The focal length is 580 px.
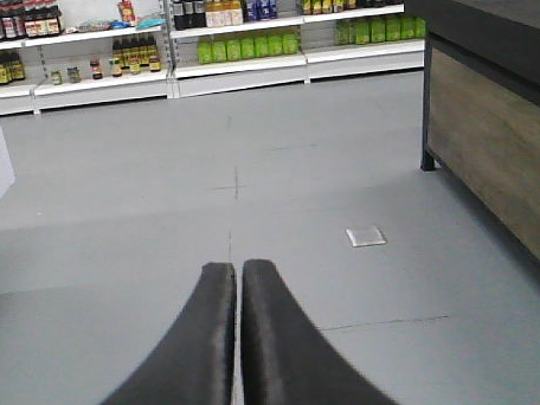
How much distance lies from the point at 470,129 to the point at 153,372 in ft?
6.508

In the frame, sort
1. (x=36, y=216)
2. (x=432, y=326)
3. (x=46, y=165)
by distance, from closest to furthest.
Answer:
(x=432, y=326), (x=36, y=216), (x=46, y=165)

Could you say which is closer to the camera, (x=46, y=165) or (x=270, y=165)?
(x=270, y=165)

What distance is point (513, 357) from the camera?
145.6cm

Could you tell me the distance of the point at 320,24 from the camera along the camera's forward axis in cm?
397.3

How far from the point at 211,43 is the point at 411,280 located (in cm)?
259.5

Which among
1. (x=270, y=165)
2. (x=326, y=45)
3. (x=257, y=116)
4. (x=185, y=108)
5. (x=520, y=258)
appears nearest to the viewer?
(x=520, y=258)

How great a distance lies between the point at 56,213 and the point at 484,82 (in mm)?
1683

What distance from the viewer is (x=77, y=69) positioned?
377.2cm

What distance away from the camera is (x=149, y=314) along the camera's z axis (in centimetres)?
171.1

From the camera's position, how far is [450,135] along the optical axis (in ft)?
6.960

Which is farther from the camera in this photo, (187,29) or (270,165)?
(187,29)

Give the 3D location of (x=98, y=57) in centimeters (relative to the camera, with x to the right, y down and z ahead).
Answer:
(-119.2, -100.9, 395.8)

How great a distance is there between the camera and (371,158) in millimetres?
2617

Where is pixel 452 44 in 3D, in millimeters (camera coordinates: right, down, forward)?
(603, -525, 1955)

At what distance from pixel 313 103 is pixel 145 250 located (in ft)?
5.666

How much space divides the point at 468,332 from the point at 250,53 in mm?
2793

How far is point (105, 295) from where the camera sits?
181.5 cm

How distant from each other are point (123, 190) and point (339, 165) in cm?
95.0

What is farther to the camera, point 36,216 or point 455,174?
point 36,216

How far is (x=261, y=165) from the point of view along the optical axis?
266.0 cm

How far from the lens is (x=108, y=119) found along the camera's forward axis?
352.2 cm

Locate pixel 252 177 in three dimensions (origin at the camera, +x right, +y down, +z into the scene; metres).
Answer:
(-0.076, -0.111, 2.545)
